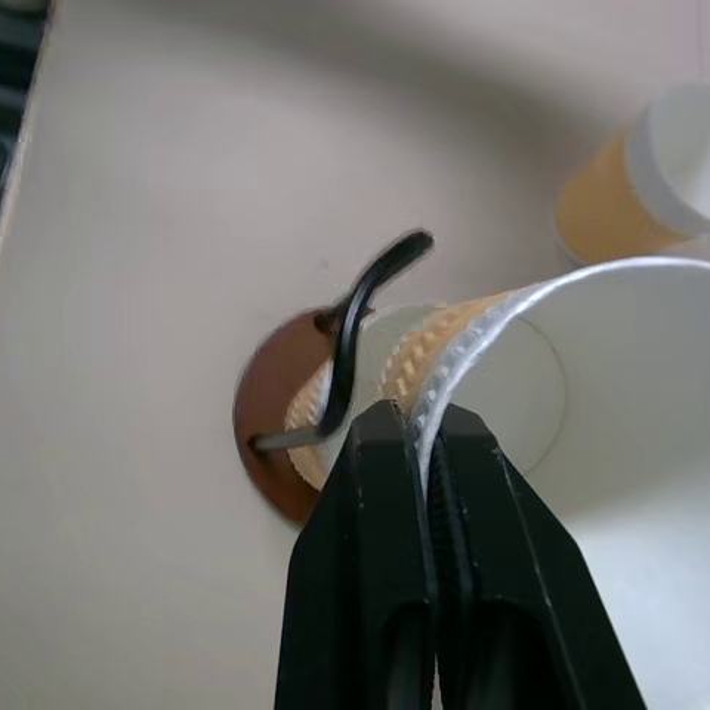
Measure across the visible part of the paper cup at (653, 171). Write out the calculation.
Physical size ~ 6.4 cm
Opposite edges: (637, 122), (677, 243)
Size in the image = sqrt((677 - 637)**2 + (243 - 122)**2) = 127 px
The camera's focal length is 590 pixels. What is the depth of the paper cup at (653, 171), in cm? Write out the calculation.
Distance from the camera = focal length * physical size / size in the image = 590 * 6.4 / 127 = 29.7 cm
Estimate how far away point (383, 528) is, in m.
0.063
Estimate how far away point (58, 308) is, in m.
0.255
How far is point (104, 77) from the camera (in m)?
0.282
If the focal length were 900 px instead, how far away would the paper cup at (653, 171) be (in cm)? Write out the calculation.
Distance from the camera = focal length * physical size / size in the image = 900 * 6.4 / 127 = 45.4 cm
